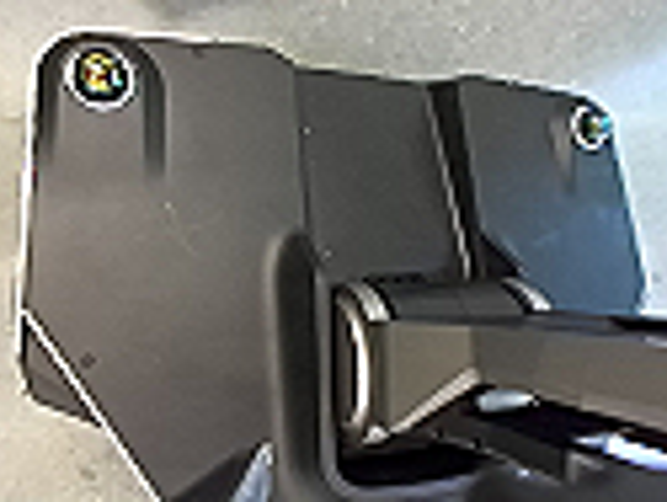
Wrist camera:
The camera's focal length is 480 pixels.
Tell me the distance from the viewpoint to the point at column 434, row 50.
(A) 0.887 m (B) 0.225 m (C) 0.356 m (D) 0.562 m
(A) 0.887 m
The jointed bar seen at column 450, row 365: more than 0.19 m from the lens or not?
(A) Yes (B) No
(A) Yes
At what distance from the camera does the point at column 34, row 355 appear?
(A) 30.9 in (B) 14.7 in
(B) 14.7 in
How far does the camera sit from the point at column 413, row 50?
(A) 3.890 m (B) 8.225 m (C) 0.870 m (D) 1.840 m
(C) 0.870 m
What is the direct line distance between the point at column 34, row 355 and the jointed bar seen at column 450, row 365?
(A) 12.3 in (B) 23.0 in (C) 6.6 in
(A) 12.3 in
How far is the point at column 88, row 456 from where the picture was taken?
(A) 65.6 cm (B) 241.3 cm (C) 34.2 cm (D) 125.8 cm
(A) 65.6 cm
